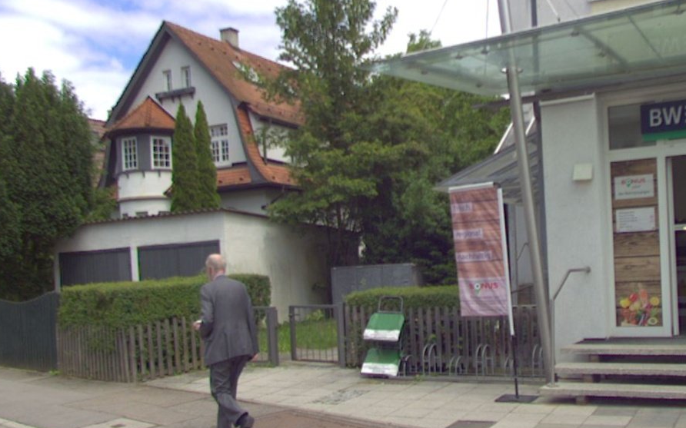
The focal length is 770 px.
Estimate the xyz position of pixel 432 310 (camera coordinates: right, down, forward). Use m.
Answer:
(1.22, 1.26, 10.23)

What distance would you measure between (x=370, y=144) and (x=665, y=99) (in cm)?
944

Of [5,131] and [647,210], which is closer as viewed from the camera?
[647,210]

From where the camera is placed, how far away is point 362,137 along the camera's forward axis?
1837 centimetres

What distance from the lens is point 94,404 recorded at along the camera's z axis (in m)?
9.30

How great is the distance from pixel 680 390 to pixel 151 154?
78.7 feet

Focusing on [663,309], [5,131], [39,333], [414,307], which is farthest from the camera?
[5,131]

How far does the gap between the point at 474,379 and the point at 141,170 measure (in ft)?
70.0

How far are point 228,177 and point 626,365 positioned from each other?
827 inches

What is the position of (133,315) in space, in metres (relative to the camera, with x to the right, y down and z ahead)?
(-2.95, 1.41, 11.03)

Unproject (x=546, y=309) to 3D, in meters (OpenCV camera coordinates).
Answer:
(2.29, 1.03, 8.41)

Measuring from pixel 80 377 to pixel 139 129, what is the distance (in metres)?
17.4

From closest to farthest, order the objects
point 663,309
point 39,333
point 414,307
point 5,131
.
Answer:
point 663,309
point 414,307
point 39,333
point 5,131

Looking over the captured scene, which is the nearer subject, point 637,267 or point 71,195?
point 637,267

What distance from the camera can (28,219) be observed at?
17.6 meters

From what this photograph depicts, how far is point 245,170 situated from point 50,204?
32.6 feet

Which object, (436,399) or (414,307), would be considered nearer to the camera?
(436,399)

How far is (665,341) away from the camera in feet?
27.1

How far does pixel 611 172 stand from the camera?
30.8 feet

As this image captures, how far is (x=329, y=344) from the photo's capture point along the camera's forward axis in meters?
13.3

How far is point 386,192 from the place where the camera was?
1888cm

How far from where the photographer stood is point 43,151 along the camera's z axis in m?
17.8

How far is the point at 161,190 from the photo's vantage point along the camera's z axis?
2840cm
